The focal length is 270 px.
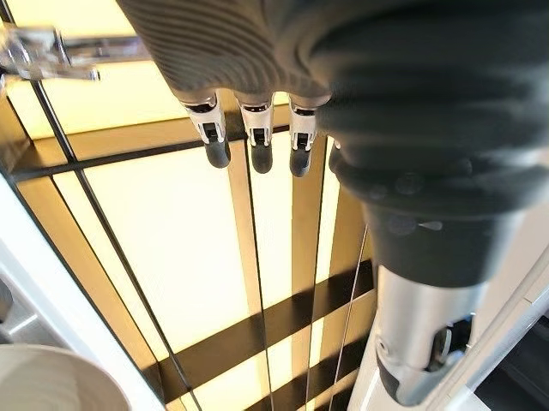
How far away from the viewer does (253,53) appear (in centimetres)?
6.9

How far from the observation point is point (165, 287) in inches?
38.27

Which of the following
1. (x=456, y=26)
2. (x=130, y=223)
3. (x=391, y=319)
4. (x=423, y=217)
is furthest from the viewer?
(x=130, y=223)

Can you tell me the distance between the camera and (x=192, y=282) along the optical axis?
1.02 metres

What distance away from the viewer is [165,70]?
8.1 cm

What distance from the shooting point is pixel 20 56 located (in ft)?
0.79

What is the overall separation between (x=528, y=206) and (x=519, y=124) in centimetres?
2.4

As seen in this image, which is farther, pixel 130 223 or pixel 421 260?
pixel 130 223

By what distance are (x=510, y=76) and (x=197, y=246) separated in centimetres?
95.7

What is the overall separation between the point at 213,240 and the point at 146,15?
0.92m

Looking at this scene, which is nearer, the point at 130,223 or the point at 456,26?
the point at 456,26

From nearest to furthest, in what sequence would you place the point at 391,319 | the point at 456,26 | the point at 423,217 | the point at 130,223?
the point at 456,26, the point at 423,217, the point at 391,319, the point at 130,223

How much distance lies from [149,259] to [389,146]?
0.94 meters

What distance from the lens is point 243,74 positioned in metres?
0.08

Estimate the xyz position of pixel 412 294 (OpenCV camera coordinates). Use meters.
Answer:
(0.039, 0.022, 0.080)

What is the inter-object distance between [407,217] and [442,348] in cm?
5.2

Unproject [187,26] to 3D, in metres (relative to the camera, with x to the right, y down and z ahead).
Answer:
(-0.022, -0.047, 0.065)

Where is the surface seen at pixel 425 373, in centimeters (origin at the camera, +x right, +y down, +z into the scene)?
(5.0, 5.3, 9.4)

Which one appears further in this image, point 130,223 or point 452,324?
point 130,223

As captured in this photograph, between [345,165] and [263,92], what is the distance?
0.04 metres

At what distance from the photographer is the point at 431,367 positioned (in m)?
0.09

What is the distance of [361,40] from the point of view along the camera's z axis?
0.05m

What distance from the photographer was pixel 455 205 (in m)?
0.06
